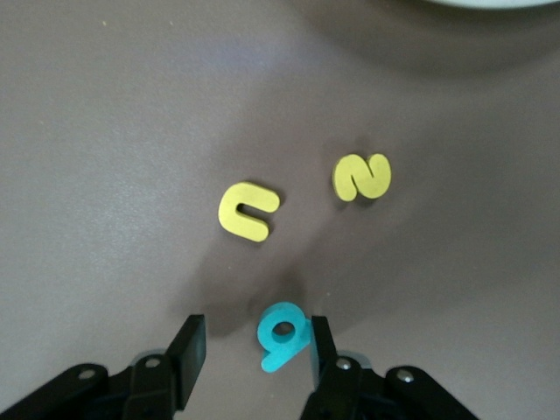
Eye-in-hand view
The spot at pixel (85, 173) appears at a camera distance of 5.9 in.
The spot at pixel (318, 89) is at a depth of 5.7 in.
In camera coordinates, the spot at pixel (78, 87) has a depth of 5.7 in.
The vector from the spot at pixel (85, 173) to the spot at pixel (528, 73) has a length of 7.8 in.
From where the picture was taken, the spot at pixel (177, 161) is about 5.9 in away.
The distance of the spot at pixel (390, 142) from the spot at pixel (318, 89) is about 1.5 in.
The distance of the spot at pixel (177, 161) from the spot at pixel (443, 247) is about 5.1 in.
